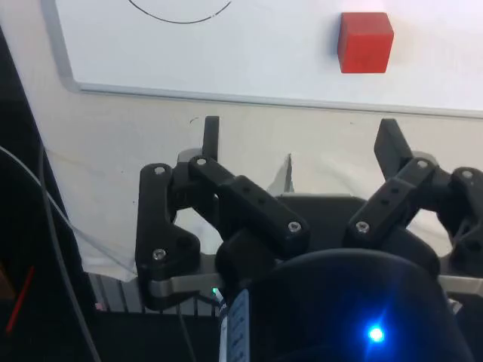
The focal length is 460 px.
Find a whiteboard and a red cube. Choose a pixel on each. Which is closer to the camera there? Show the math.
Whiteboard: at (226, 53), depth ≈ 56.7 cm
Red cube: at (364, 42), depth ≈ 49.5 cm
Comparison: 49.5 < 56.7
Closer: red cube
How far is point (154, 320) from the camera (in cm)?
107.5
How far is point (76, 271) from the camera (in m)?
0.967
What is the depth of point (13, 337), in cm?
106.6
